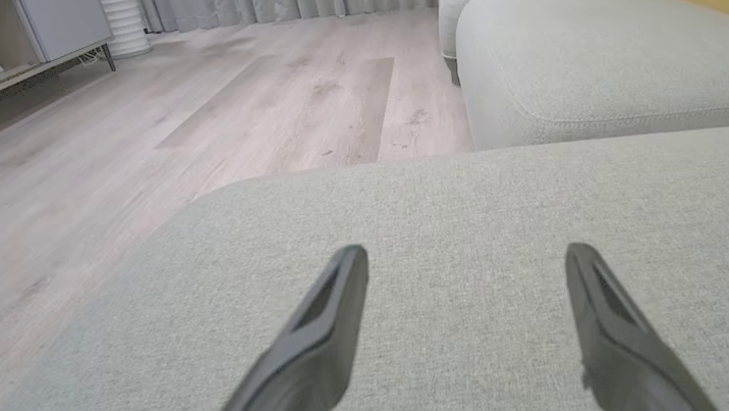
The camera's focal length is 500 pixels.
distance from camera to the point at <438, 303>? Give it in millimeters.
I'd estimate 279 mm.

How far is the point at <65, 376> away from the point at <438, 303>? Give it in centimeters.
Straight line: 22.0 cm.

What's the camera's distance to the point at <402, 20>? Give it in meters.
Roughly 3.142 m from the viewpoint.

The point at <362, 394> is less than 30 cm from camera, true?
yes

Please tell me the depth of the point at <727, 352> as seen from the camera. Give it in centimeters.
Around 20.4 cm.

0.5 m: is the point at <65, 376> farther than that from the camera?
no

